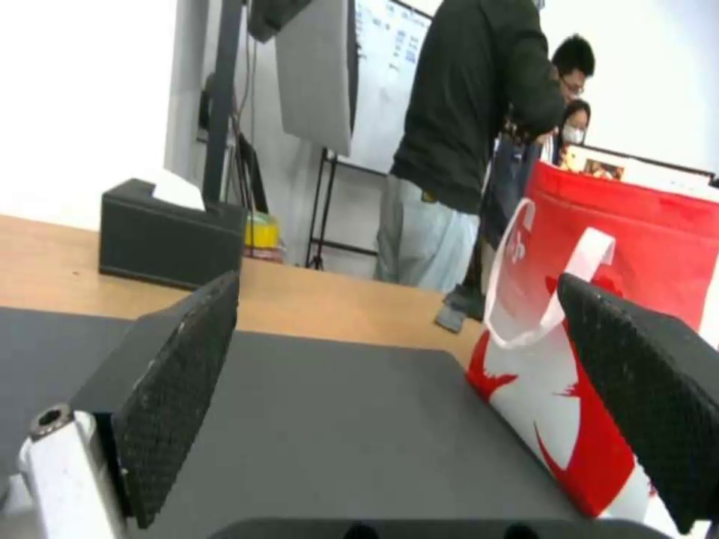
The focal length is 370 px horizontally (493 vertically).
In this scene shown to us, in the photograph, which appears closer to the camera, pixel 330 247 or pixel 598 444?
pixel 598 444

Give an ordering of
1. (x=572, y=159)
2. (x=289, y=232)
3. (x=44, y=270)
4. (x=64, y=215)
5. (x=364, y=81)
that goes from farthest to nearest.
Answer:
1. (x=289, y=232)
2. (x=364, y=81)
3. (x=572, y=159)
4. (x=64, y=215)
5. (x=44, y=270)

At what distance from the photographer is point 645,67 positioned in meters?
3.017

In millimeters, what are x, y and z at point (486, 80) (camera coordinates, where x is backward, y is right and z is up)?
(-1107, 388, 435)

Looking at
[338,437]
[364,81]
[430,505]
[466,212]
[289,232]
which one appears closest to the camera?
[430,505]

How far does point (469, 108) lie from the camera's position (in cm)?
113.0

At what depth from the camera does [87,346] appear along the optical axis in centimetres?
39.9

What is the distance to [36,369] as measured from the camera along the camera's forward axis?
1.154 ft

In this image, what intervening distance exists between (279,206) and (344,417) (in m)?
2.464

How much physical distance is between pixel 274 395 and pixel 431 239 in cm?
88.4

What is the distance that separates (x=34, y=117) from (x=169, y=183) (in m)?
0.234

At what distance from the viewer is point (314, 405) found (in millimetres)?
427

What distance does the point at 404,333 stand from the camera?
2.187 ft

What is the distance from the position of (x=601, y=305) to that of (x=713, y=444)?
0.110 feet

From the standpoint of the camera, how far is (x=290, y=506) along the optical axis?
30.9 cm

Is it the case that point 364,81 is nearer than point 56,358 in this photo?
No

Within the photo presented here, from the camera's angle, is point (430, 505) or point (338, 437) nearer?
point (430, 505)

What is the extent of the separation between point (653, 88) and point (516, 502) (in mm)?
3836

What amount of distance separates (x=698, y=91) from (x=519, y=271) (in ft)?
13.542

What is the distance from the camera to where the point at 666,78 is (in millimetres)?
3090

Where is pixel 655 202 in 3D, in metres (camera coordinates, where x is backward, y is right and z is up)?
(-0.316, 0.261, 0.045)

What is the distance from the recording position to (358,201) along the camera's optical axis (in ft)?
9.304

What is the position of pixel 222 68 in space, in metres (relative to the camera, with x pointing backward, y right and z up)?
(-0.754, -0.285, 0.316)
